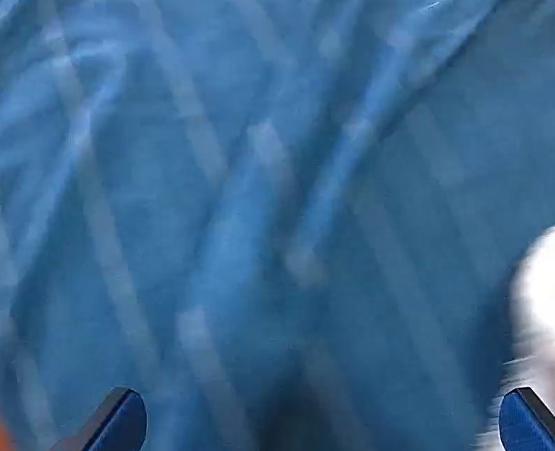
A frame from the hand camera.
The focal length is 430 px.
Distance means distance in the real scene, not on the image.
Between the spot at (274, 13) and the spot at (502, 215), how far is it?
roughly 209 mm
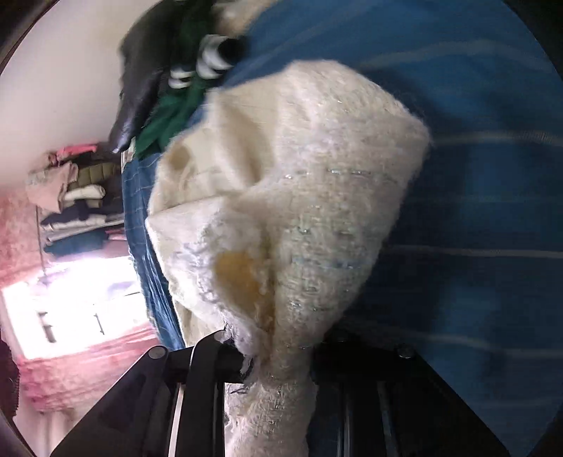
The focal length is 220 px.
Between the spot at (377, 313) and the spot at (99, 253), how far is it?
roughly 2079 mm
